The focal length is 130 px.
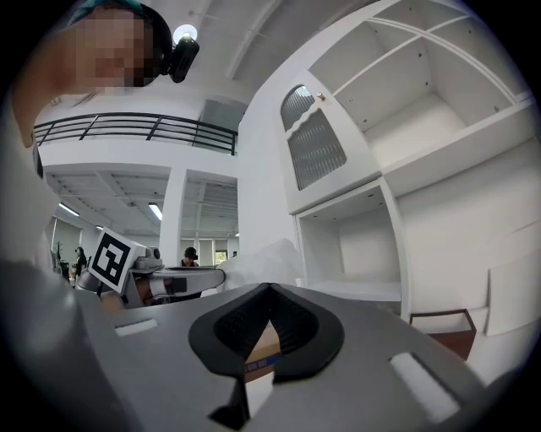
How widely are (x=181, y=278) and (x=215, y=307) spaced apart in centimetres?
12.2

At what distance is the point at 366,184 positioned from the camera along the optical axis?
247mm

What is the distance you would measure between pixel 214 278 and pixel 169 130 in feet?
9.697

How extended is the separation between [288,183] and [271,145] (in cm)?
82.8

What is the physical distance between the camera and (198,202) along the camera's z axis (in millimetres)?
2621

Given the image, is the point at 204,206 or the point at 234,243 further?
the point at 234,243

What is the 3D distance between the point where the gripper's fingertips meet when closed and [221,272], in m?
0.111

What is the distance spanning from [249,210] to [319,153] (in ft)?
3.748

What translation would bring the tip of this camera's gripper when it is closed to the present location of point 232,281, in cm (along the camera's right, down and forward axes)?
(-5.3, 5.0, 7.6)

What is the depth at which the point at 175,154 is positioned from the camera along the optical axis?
4.945 feet

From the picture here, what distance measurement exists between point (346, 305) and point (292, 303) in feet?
0.111

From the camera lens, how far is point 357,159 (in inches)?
9.78

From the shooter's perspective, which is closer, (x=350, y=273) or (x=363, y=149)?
(x=363, y=149)

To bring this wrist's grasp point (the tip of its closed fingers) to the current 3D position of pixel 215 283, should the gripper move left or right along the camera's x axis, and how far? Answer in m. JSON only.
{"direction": "left", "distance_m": 0.077}

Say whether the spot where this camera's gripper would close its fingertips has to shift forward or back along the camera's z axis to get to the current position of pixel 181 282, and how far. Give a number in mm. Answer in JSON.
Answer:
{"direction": "forward", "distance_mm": 33}

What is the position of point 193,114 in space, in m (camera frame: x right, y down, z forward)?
(-1.835, -2.398, 2.252)

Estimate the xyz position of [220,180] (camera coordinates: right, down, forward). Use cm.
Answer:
(-83.2, -57.2, 196.6)

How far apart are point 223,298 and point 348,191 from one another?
1.074 ft

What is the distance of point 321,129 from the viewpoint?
1.122 ft

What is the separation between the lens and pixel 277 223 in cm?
94.0

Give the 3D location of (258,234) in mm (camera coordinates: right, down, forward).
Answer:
(-124, 183, 1208)

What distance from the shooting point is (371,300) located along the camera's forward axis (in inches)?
8.26

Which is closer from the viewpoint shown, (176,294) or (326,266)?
(176,294)

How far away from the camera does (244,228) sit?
1528mm

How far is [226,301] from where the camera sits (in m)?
0.071

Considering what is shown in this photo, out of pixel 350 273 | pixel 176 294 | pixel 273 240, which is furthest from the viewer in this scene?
pixel 273 240

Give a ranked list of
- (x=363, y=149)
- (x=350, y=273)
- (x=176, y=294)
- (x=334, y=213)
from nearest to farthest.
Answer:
(x=176, y=294), (x=363, y=149), (x=334, y=213), (x=350, y=273)
